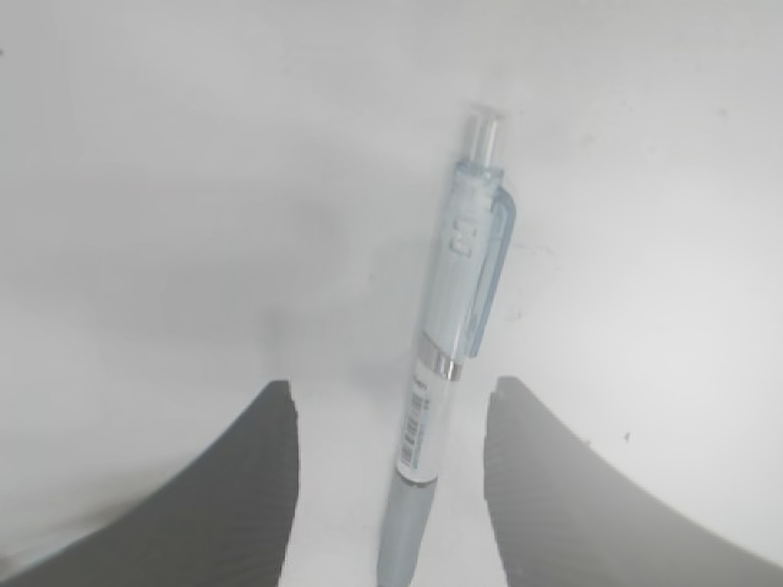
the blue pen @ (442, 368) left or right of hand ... right
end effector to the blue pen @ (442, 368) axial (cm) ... 2.3
